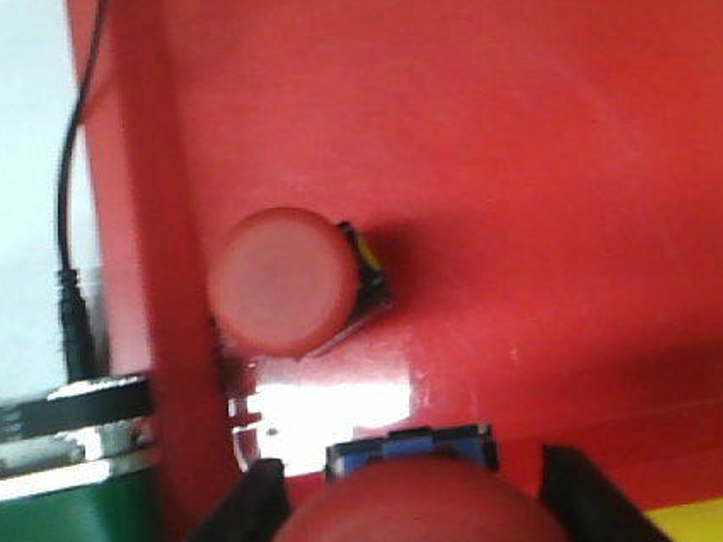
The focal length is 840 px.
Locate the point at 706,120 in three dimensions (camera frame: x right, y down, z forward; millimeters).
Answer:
(115, -50, 277)

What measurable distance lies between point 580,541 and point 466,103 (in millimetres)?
219

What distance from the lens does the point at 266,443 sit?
283 mm

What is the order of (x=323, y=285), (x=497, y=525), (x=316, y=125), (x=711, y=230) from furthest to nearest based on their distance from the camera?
(x=316, y=125)
(x=711, y=230)
(x=323, y=285)
(x=497, y=525)

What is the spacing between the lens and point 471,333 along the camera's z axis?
281 mm

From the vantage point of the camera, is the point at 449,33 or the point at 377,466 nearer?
the point at 377,466

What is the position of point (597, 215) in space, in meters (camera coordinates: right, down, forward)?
(0.080, -0.019, 0.279)

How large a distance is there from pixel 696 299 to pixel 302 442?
5.48 inches

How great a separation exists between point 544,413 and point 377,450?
0.579ft

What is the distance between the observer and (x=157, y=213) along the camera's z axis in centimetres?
27.5

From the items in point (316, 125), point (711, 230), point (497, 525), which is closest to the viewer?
point (497, 525)

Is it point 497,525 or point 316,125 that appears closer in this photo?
point 497,525

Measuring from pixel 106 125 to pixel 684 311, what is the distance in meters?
0.195

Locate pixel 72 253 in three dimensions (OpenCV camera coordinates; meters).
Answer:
(-0.099, -0.006, 0.297)

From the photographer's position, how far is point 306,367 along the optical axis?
286mm

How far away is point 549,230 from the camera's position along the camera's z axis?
0.281 meters

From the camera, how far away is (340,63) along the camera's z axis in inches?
11.63

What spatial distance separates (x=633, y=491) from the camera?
0.787 feet

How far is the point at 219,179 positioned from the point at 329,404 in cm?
8.7

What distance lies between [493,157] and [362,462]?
0.652ft

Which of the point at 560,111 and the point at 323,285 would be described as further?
the point at 560,111

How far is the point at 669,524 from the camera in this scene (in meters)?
0.266

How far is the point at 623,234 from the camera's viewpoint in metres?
0.277
